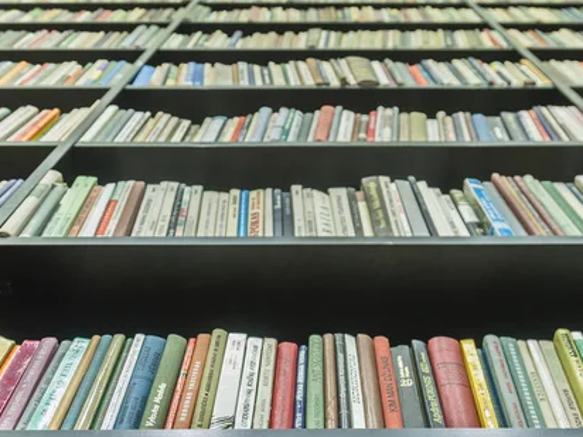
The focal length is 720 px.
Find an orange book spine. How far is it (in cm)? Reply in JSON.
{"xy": [193, 383], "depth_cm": 119.3}
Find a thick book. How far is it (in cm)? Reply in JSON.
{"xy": [163, 382], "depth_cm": 119.0}
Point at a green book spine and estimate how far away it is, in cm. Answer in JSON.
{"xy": [210, 379], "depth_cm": 120.3}
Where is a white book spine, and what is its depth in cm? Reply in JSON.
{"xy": [354, 383], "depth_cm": 120.4}
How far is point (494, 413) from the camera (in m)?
1.169
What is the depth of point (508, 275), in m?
1.445
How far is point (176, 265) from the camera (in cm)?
141.4
